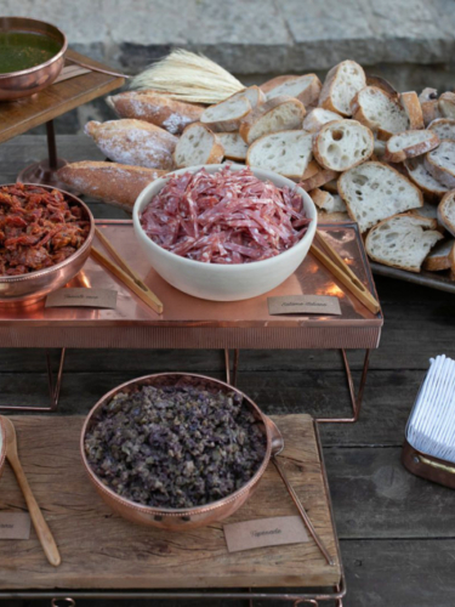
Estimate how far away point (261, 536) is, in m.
1.42
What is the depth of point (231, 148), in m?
2.53
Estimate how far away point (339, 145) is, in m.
2.32
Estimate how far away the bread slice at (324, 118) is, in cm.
241.0
